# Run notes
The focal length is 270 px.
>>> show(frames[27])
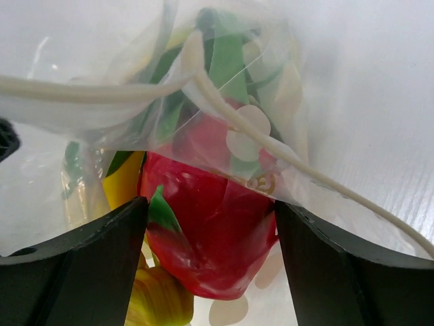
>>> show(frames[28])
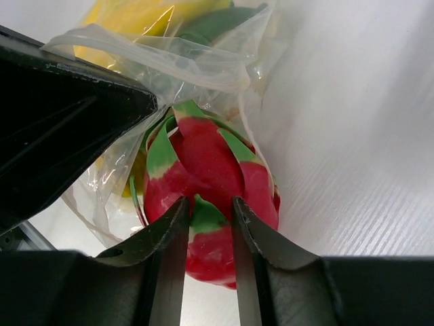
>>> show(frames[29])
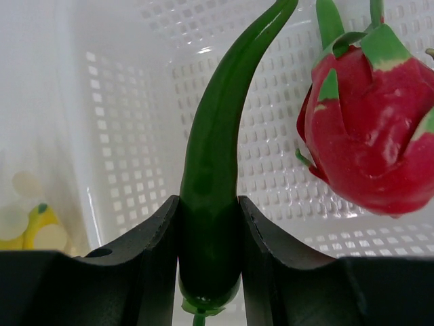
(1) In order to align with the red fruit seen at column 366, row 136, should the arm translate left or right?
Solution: right
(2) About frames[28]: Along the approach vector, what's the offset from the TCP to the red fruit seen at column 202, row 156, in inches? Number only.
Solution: 0.9
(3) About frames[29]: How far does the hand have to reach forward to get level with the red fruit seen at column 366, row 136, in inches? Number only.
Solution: 1.3
